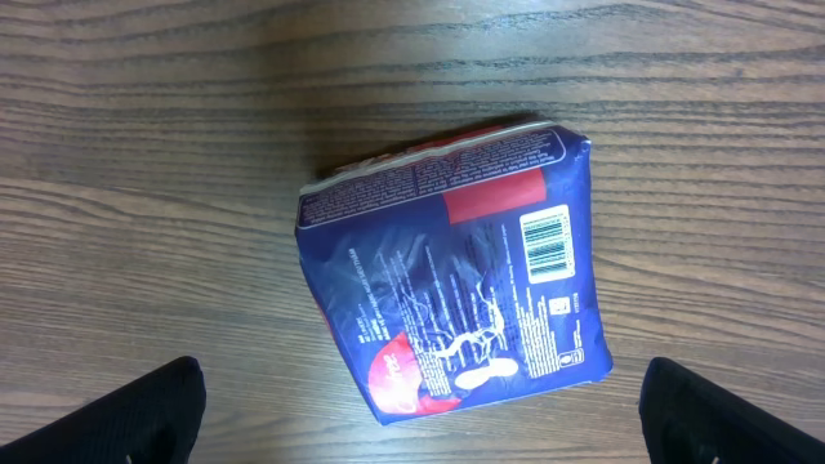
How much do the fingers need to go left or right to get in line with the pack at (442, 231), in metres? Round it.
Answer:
0.01 metres right
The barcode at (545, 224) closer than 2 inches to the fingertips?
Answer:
no
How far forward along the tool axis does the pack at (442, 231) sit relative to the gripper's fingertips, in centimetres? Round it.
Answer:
~7 centimetres
